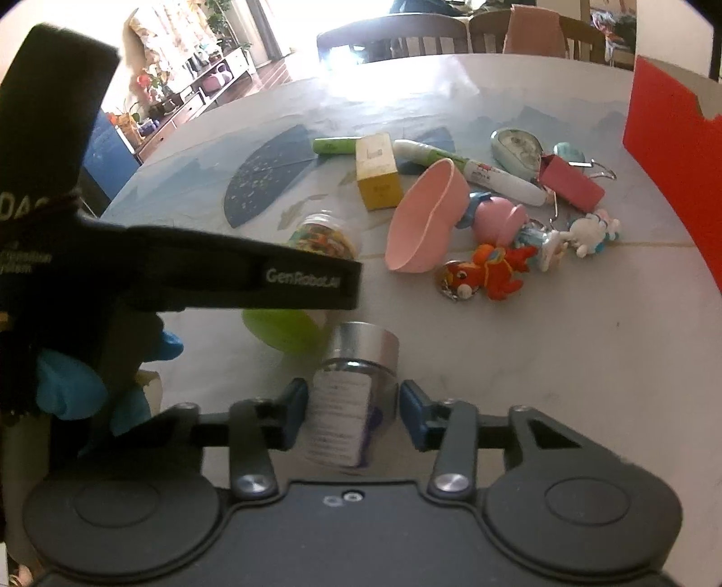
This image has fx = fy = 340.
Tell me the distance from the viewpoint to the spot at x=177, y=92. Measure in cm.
approx. 230.3 cm
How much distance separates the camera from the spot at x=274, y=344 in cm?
approx. 18.5 cm
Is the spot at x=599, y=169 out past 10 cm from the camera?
yes
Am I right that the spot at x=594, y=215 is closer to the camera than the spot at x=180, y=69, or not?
yes
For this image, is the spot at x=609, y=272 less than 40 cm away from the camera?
yes
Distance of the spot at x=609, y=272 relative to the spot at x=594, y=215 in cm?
approx. 4.1 cm
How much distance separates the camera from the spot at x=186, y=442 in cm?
approx. 6.9 cm
